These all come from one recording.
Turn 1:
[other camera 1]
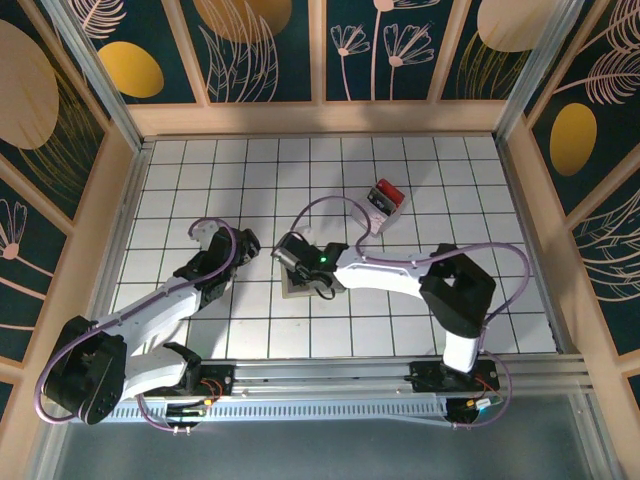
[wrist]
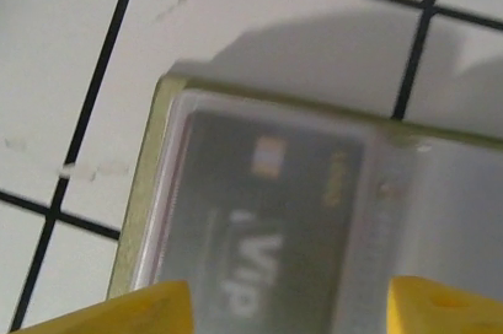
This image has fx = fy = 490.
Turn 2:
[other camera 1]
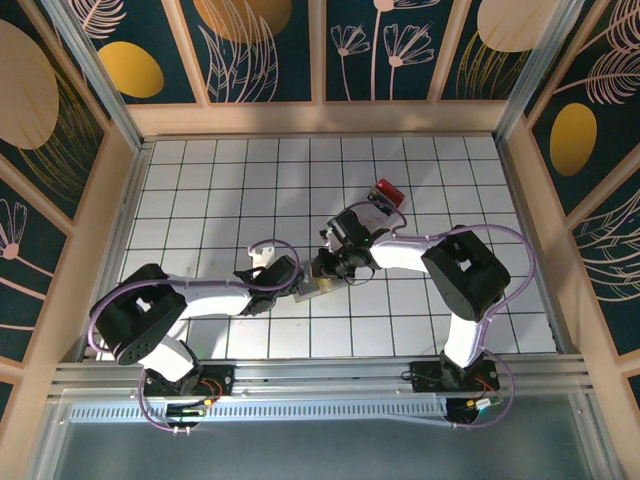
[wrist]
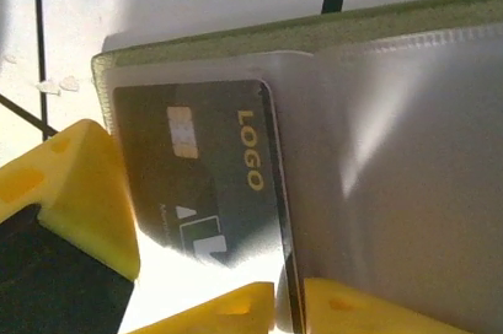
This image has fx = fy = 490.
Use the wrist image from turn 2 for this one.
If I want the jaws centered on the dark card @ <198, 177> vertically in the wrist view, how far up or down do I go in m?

up by 0.013 m

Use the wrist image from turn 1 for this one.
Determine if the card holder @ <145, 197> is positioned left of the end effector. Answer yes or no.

yes

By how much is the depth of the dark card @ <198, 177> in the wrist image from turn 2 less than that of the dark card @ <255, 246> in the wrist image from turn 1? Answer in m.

0.039 m

